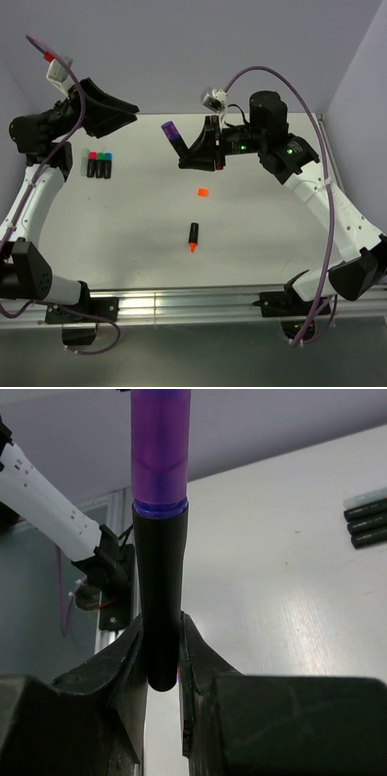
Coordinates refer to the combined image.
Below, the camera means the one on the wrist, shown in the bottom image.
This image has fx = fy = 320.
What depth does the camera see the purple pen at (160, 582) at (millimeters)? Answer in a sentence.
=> The camera's distance to the purple pen at (160, 582) comes out to 100 millimetres.
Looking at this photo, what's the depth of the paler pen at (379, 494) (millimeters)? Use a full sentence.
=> The paler pen at (379, 494) has a depth from the camera of 588 millimetres.
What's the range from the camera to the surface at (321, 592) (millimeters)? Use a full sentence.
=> The surface at (321, 592) has a depth from the camera of 535 millimetres.
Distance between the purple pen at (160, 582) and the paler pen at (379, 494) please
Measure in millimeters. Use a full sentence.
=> The segment joining the purple pen at (160, 582) and the paler pen at (379, 494) has a length of 619 millimetres.
